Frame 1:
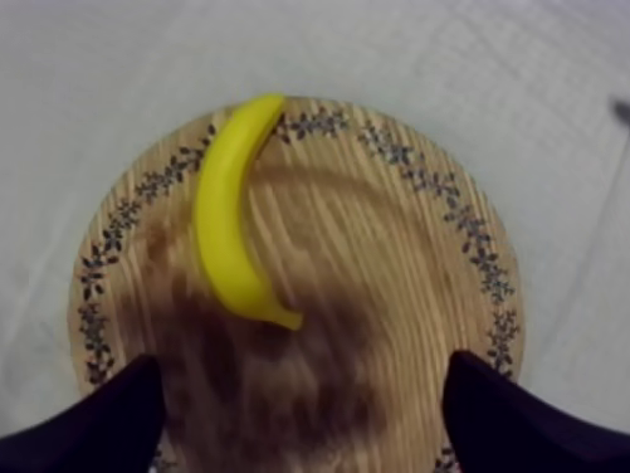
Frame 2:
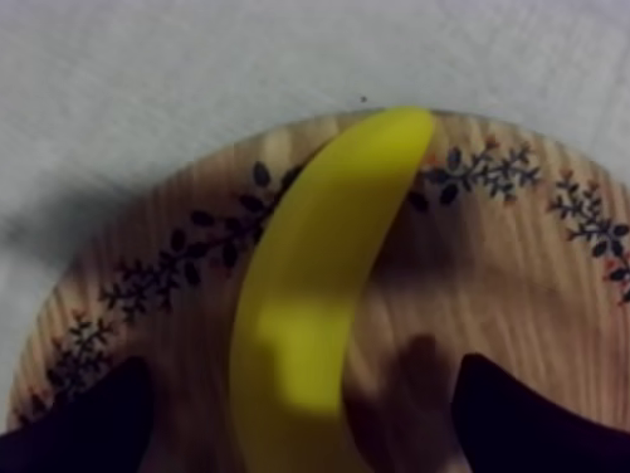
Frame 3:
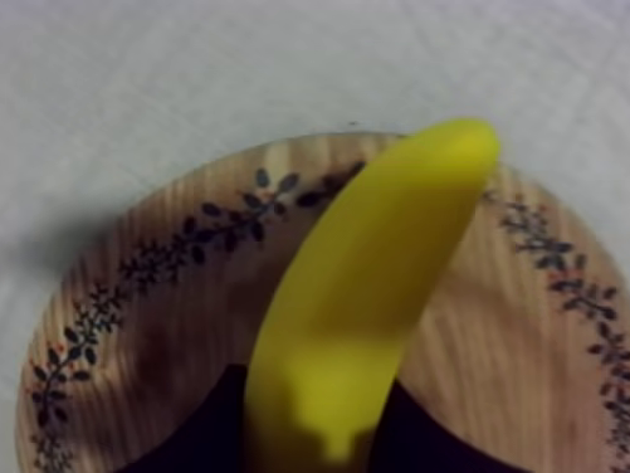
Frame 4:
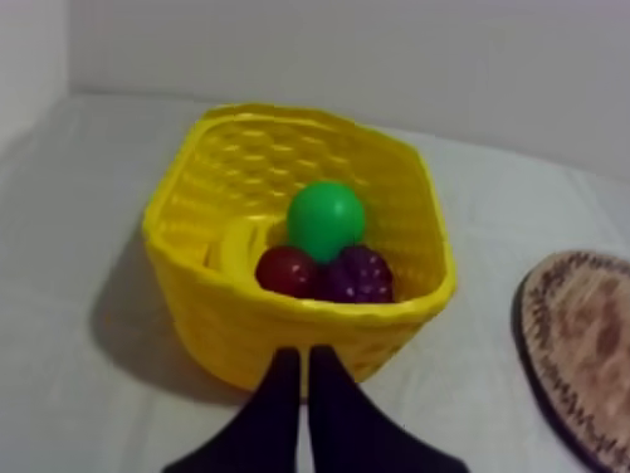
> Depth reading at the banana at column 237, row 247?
388mm.
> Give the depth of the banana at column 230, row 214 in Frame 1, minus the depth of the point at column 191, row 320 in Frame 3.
116mm.
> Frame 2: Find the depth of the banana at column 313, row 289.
143mm.
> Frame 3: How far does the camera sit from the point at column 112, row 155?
204mm.
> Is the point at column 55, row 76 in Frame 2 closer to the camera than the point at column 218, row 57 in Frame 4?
Yes.
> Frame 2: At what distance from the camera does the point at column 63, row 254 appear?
170mm.
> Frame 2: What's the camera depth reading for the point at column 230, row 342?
163mm.
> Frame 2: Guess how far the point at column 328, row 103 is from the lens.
170mm.
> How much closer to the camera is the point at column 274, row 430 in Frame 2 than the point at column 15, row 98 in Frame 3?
59mm.
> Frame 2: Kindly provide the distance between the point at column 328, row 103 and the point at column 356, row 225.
51mm.
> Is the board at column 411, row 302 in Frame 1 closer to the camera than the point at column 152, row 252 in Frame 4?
No.
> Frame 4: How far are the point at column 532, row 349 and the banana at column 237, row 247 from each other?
248mm.
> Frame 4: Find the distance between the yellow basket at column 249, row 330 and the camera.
240mm.
